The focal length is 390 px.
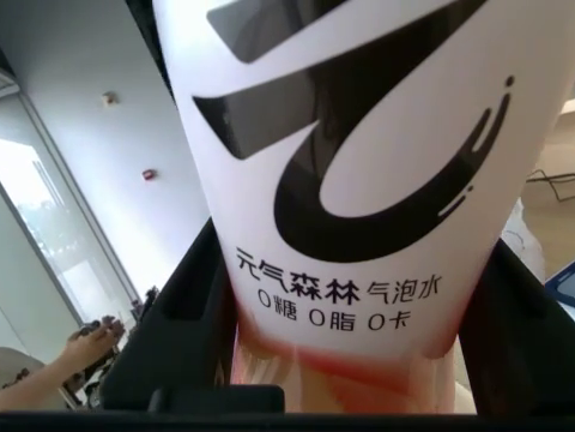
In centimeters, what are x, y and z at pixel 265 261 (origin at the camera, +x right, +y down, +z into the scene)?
(-0.4, 0.8, 7.1)

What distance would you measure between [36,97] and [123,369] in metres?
3.747

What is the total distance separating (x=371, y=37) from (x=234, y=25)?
0.017 metres

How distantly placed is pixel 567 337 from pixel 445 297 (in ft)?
0.080

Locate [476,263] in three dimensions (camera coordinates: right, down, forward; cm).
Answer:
(3.6, 0.9, 7.3)

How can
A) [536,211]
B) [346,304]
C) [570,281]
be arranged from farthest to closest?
[536,211] > [570,281] > [346,304]

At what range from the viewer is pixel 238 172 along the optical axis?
6.2 centimetres

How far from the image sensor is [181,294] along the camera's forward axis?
8.6 centimetres

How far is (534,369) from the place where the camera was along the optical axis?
0.066 meters

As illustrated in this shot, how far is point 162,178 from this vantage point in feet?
10.955

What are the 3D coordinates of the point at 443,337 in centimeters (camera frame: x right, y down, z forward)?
(3.4, 2.7, 8.3)

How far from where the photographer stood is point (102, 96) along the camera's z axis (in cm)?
317.2

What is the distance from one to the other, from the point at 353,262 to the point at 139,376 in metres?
0.041

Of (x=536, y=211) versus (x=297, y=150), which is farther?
(x=536, y=211)

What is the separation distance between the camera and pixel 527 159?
0.059m

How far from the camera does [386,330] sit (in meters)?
0.074

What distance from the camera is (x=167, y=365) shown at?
0.070 m

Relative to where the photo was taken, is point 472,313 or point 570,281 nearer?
point 472,313

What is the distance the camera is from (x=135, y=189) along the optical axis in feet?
10.957

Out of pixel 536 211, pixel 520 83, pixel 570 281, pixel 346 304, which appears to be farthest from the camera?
pixel 536 211

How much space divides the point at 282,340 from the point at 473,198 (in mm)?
47

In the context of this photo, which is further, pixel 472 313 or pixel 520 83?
pixel 472 313

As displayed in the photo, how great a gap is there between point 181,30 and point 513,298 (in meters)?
0.081
